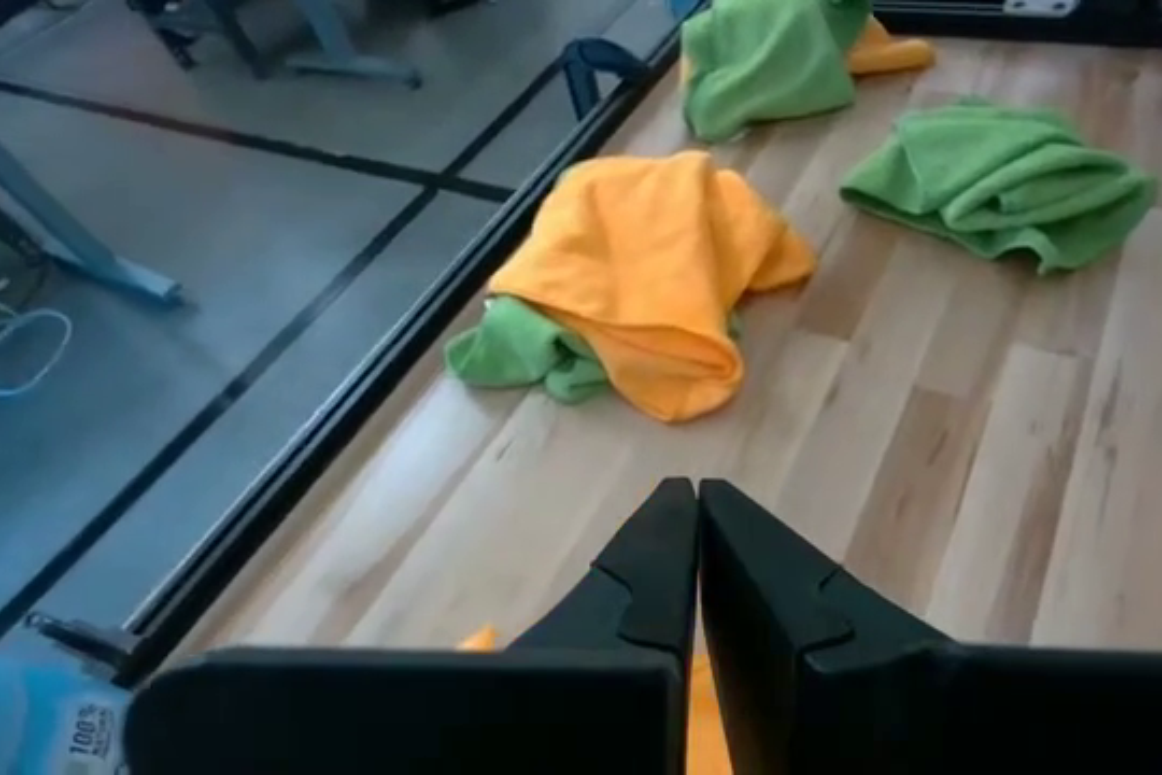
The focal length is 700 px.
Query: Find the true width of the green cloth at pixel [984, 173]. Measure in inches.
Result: 4.1 inches
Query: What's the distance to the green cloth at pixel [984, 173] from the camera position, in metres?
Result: 0.444 metres
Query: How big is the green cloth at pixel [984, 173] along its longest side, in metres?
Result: 0.162 metres
